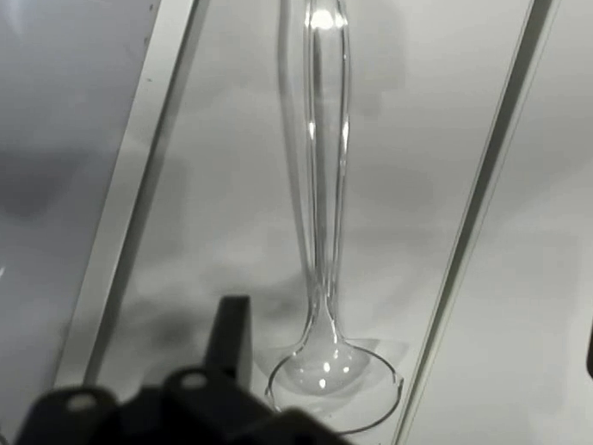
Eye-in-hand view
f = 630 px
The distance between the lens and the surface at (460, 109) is 29.4 cm.
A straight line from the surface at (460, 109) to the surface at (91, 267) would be 17.9 cm long.
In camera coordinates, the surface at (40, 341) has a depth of 26.3 cm.
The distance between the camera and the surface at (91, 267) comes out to 26.2 cm.
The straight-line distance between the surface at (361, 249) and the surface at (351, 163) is 4.0 cm.
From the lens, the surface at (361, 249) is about 29.4 cm away.
